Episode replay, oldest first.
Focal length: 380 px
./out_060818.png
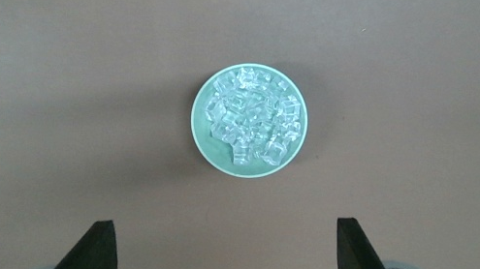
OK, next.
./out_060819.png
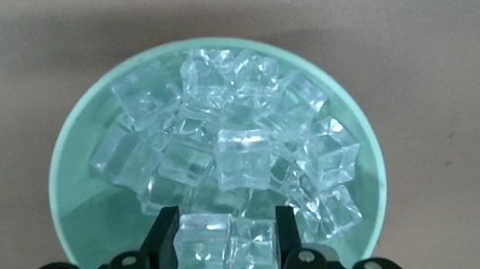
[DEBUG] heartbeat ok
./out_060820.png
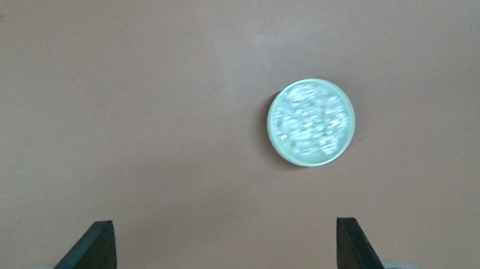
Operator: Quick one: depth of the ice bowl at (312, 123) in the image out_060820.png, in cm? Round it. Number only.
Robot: 60
